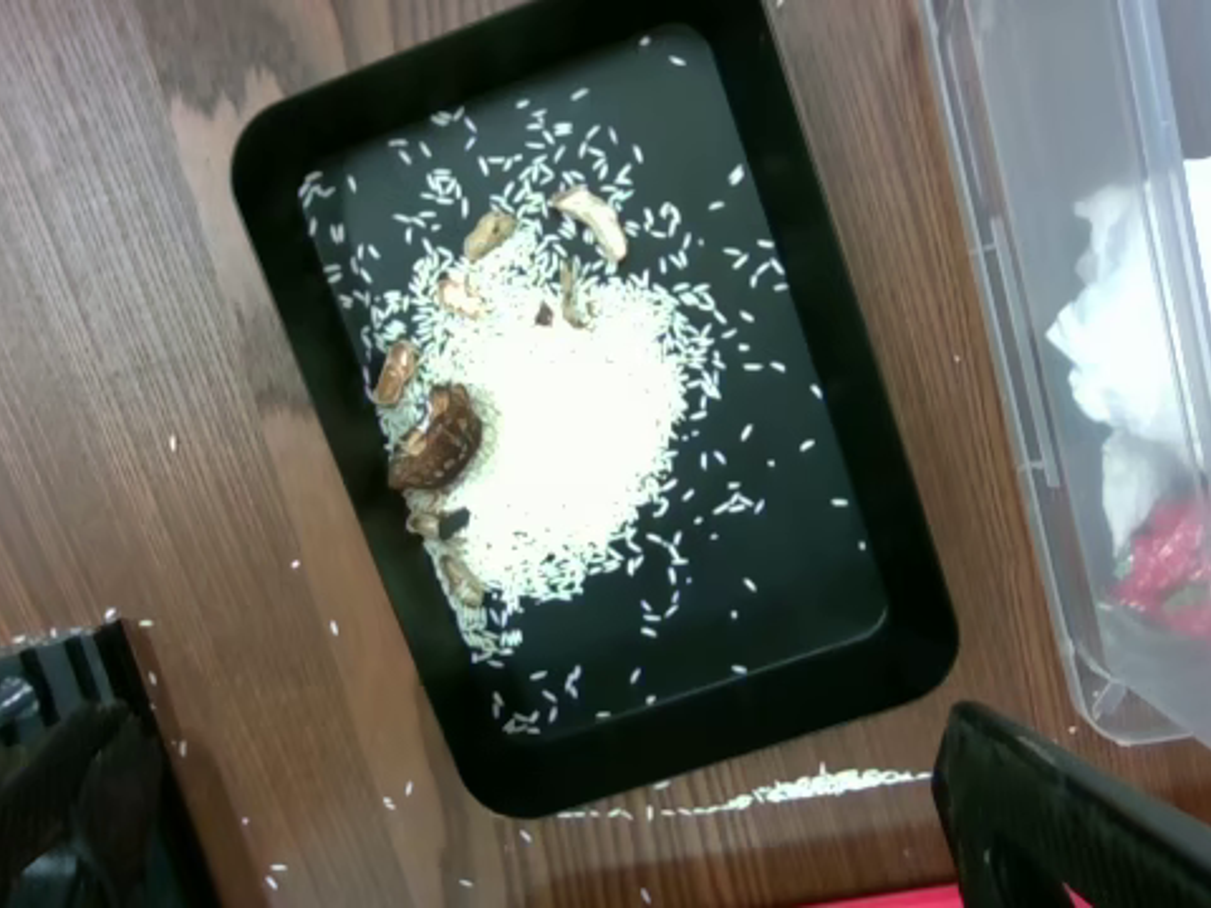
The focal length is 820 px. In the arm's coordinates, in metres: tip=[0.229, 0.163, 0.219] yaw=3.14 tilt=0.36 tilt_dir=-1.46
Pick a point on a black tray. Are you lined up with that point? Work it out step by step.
Black tray: at (838, 639)
Where the gripper would land: (567, 482)
Error right in the picture ≈ 0.109 m
Error up in the picture ≈ -0.062 m
Picture right, in the arm's axes = (cos(yaw), sin(yaw)) = (cos(3.14), sin(3.14)) = (-1.000, 0.002)
Picture up, in the arm's axes = (-sin(yaw), cos(yaw)) = (-0.002, -1.000)
Move = error right * picture right + error up * picture up = 0.109 * (-1.000, 0.002) + (-0.062) * (-0.002, -1.000) = (-0.109, 0.062) m
Target = tip + move = (0.229, 0.163) + (-0.109, 0.062) = (0.120, 0.225) m
Length of the move = sqrt((-0.109)^2 + 0.062^2) = 0.125 m
Lined up (within 0.02 m)? 0.125 >= 0.02, so no
